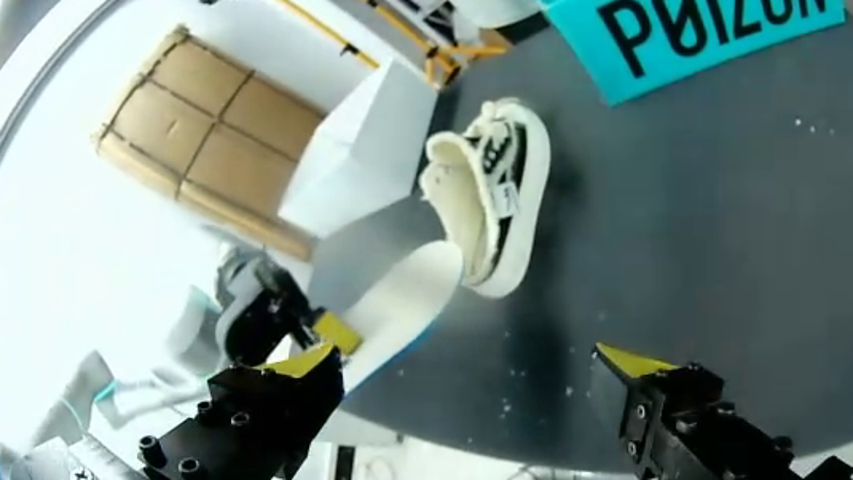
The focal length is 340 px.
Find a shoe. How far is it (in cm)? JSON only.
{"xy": [483, 180], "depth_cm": 32.5}
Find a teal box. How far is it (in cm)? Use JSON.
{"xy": [664, 2], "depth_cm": 23.2}
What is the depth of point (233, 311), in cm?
27.4
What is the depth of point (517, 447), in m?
0.268
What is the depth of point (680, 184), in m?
0.271
